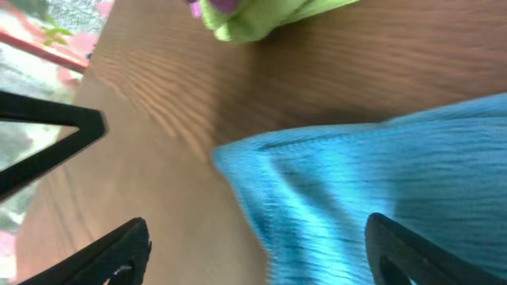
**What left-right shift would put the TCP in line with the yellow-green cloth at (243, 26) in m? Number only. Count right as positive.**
-0.007

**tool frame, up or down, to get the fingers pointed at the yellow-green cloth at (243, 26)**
up

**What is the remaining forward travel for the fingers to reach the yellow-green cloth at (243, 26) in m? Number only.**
0.165

